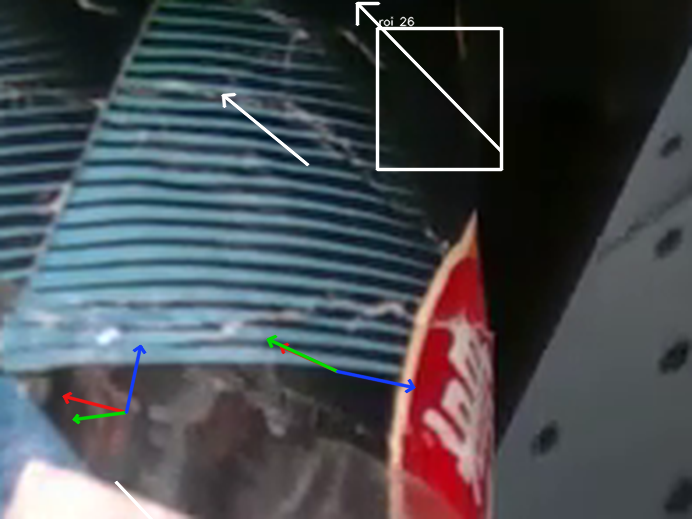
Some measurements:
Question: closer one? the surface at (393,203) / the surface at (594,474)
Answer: the surface at (393,203)

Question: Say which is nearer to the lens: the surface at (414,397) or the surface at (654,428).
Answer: the surface at (414,397)

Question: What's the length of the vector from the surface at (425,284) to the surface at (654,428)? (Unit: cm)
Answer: around 9.6 centimeters

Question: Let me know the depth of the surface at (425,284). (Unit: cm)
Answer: around 6.0 centimeters

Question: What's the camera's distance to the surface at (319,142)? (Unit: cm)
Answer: around 6.2 centimeters

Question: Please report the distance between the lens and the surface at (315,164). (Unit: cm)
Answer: around 6.1 centimeters

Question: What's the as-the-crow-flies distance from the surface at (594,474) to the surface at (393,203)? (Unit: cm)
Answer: around 9.9 centimeters

